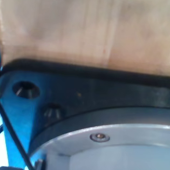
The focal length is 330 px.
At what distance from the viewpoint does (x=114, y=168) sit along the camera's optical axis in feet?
0.433

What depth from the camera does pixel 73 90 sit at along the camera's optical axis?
12.4 cm

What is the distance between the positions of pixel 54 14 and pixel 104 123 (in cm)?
4.7

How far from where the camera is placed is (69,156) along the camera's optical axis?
0.145 meters

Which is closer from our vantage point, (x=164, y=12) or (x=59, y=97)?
(x=164, y=12)

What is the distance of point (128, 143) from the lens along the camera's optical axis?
134 mm

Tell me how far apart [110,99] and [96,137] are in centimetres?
1.7

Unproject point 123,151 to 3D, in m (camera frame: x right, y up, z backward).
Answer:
(0.016, -0.027, -0.134)

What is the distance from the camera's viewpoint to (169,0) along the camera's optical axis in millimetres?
98

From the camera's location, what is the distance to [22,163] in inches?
6.80

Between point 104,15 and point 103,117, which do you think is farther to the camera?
point 103,117

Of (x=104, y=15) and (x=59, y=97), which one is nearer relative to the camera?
(x=104, y=15)

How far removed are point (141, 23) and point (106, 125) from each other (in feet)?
0.138

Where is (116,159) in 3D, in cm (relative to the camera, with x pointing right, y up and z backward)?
(1.3, -3.0, -13.4)

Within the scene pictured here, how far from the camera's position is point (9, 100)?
0.133m

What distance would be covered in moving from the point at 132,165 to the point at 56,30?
0.061 meters

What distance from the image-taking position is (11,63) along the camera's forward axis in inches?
4.85
